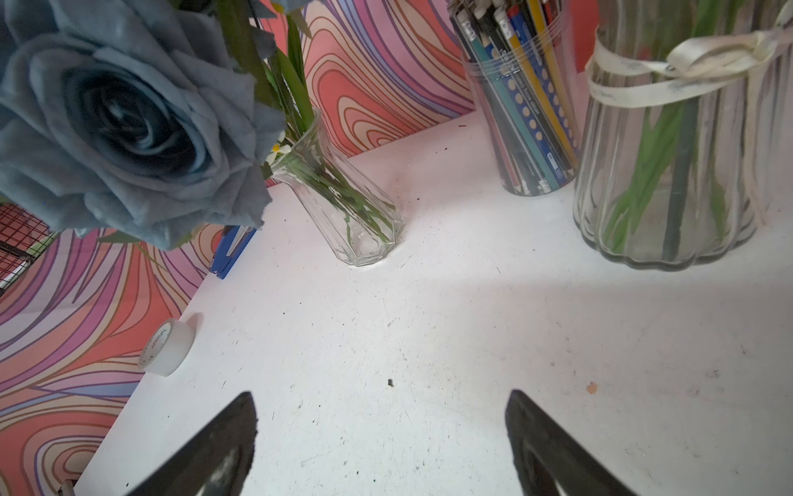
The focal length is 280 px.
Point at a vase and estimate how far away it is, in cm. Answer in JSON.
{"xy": [353, 212], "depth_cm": 34.8}
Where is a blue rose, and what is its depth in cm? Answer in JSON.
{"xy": [141, 172], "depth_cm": 11.4}
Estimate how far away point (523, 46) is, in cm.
20.9
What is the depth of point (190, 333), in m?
0.577
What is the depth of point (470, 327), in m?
0.270
